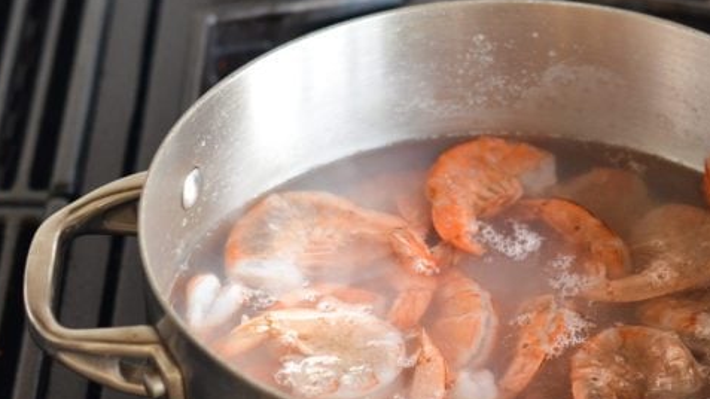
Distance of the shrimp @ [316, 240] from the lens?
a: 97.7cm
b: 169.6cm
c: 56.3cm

a

